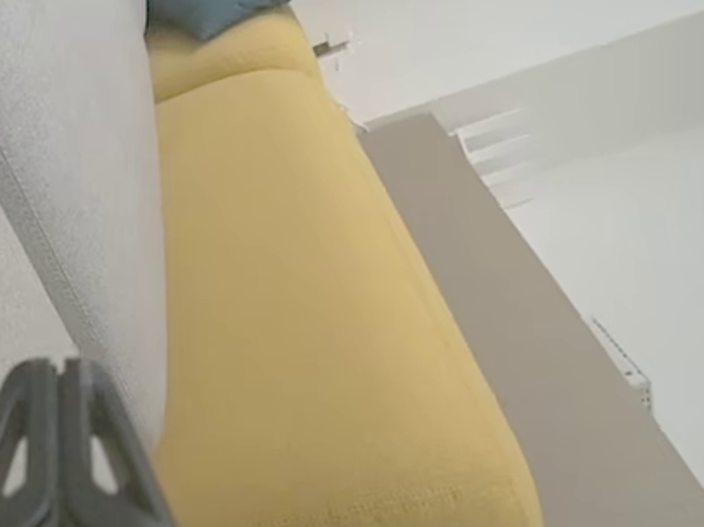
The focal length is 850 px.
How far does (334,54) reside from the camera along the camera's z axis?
2512 mm

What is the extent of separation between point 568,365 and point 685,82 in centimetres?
110.6

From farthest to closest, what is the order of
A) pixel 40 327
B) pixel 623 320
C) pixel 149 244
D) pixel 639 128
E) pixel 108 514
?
pixel 639 128
pixel 623 320
pixel 149 244
pixel 40 327
pixel 108 514

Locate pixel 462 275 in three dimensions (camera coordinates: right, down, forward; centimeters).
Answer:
(17.7, 2.3, 160.2)

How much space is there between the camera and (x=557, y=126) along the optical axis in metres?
2.23

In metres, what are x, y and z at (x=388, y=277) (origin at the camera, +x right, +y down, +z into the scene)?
(0.040, 0.018, 1.118)

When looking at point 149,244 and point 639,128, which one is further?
point 639,128

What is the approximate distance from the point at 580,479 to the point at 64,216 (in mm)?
800

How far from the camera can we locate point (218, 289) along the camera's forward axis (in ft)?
3.69

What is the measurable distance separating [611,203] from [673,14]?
1.403 feet

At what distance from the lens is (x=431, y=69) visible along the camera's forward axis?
7.388 feet

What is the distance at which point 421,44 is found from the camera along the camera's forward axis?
241.1 cm

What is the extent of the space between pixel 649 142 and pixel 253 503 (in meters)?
1.72

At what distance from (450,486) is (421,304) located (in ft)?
0.95

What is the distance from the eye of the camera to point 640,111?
2.26m

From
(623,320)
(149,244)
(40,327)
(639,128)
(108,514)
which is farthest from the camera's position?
(639,128)

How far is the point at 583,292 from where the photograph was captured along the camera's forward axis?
6.296ft

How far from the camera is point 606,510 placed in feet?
3.82

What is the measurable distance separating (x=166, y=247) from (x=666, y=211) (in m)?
1.23

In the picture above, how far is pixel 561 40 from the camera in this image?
2.21 meters

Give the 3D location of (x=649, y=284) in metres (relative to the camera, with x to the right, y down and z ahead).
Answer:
(0.546, 0.045, 1.903)

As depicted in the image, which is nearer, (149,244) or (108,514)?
(108,514)
